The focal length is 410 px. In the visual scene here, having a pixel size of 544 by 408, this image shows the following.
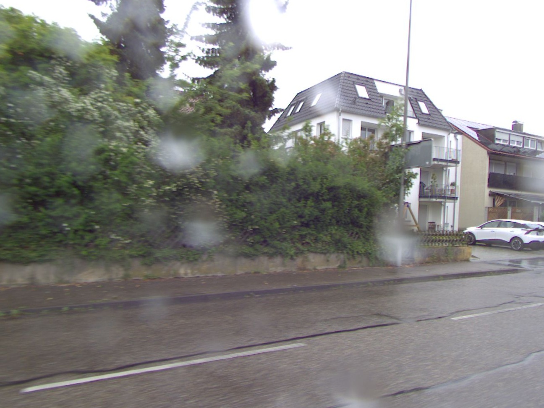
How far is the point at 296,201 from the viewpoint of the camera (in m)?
11.3

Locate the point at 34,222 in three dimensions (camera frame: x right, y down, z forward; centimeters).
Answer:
(-470, 35, 818)

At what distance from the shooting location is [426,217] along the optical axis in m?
36.0

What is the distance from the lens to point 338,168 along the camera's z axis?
12084mm

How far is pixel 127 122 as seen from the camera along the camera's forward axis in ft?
31.8

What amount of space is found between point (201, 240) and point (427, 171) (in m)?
30.4

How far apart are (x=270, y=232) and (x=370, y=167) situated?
520 cm

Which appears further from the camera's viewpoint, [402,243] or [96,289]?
[402,243]

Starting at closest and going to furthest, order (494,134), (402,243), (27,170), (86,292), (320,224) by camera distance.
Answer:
(27,170) < (86,292) < (320,224) < (402,243) < (494,134)

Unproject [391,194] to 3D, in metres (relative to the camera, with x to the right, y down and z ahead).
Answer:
(3.84, -0.30, 13.30)

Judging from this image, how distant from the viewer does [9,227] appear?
7.99 m

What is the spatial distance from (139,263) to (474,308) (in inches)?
270

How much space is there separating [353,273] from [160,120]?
5.88m

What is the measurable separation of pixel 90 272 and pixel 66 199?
155 cm

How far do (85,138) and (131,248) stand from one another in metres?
3.07

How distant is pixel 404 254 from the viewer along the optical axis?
13.9m

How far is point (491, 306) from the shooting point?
24.0 feet

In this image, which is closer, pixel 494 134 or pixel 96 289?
pixel 96 289

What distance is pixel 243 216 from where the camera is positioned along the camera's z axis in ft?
34.6

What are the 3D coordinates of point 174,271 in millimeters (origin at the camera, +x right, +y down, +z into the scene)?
(-2279, 1525, 9635)

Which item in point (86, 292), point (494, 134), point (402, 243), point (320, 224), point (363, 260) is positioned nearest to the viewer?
point (86, 292)

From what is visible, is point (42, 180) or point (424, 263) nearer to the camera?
point (42, 180)

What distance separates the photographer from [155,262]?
9.41m
